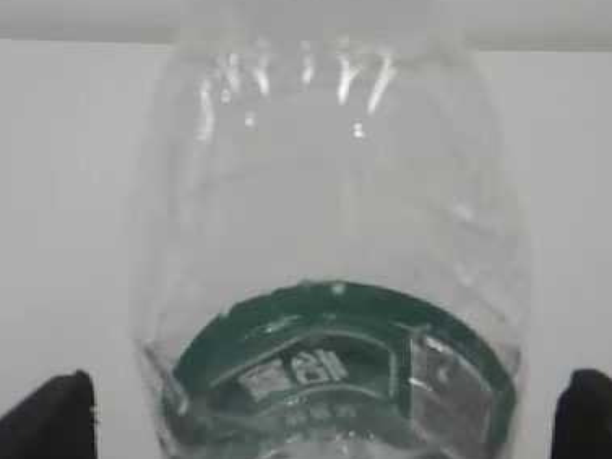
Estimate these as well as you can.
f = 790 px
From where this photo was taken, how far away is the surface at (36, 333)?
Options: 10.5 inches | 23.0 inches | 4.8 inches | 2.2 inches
10.5 inches
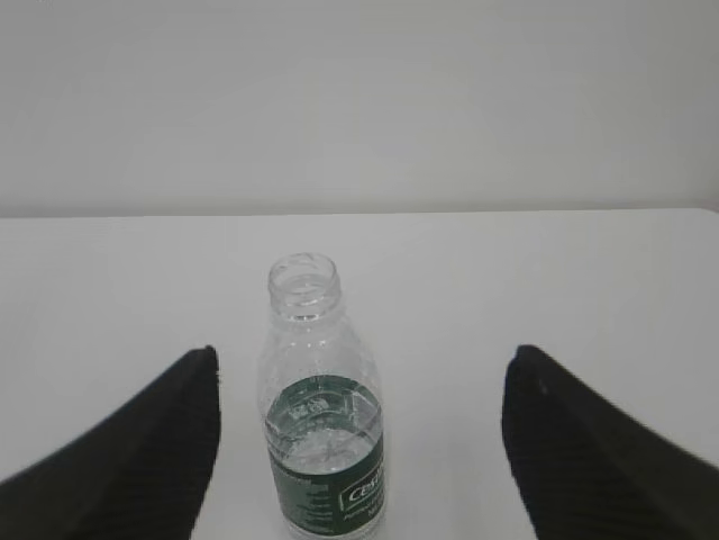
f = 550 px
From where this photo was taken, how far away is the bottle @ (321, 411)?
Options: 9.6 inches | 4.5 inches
9.6 inches
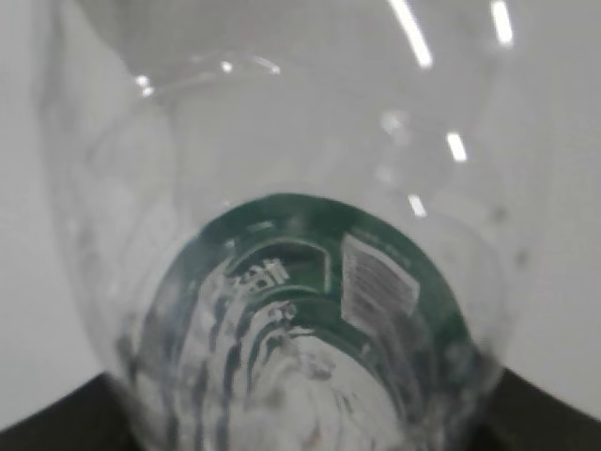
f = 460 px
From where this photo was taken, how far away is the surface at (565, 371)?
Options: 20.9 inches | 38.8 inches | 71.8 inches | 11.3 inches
11.3 inches
